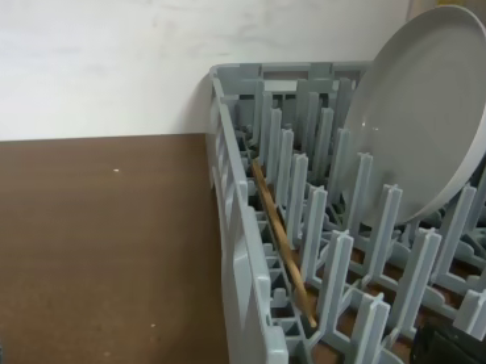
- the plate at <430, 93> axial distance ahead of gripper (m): 0.281
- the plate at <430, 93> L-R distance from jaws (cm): right: 19.0
